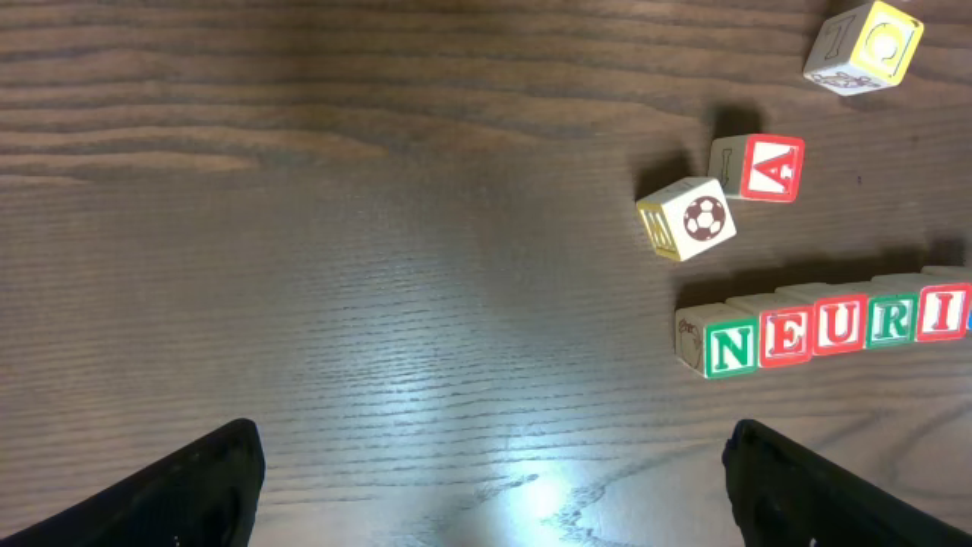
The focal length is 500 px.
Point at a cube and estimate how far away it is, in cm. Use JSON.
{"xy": [866, 44], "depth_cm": 22.7}
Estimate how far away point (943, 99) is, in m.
0.269
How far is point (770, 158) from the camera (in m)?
0.231
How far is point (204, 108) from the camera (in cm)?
22.5
